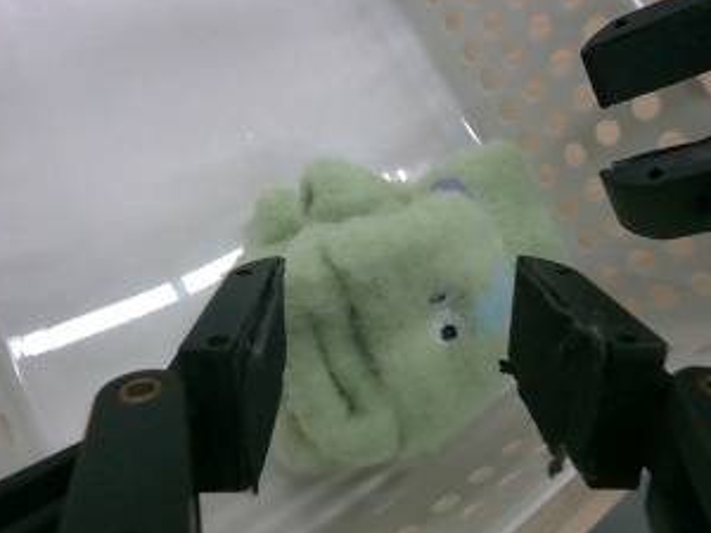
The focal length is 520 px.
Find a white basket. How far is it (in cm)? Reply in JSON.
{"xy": [88, 110], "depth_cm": 17.2}
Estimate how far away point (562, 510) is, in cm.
18.6
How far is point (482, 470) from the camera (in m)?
0.17
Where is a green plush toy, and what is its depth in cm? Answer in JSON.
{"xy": [399, 252], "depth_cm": 12.0}
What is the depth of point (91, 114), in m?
0.17
